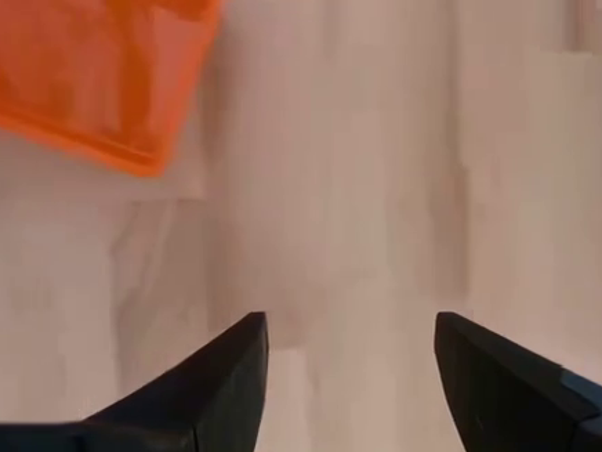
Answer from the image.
From the wrist camera view, how far is the orange basket at (58, 69) from the fingertips?
1) 0.365 m
2) 0.695 m
3) 0.101 m
4) 0.192 m
-> 4
